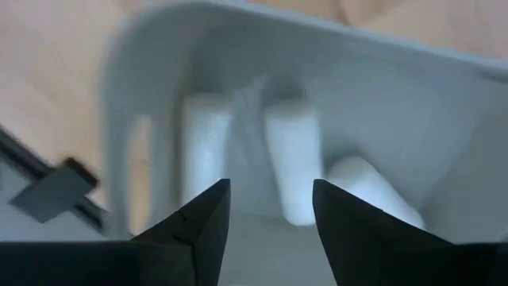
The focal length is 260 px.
the white roll near (x=291, y=125) left/right of gripper:
right
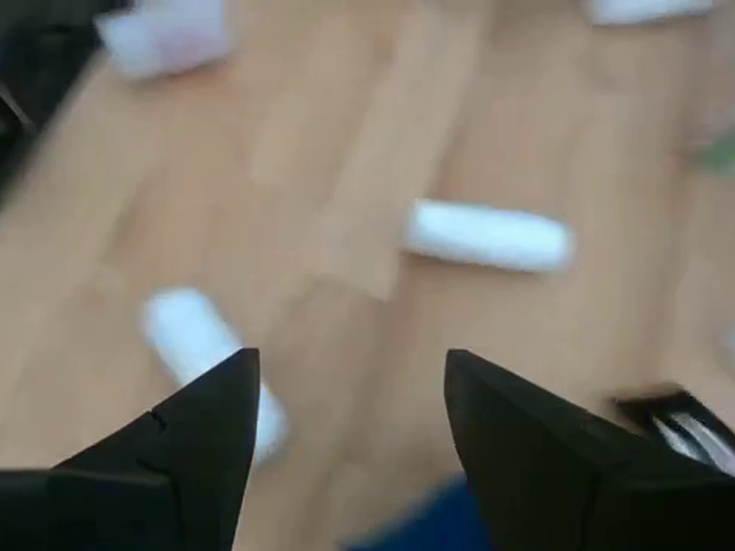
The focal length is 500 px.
the white roll near (x=461, y=232) left/right of gripper:
right
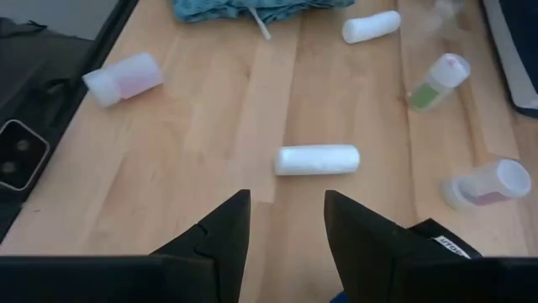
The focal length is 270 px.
the white cap near (x=102, y=84) left/right of gripper:
left
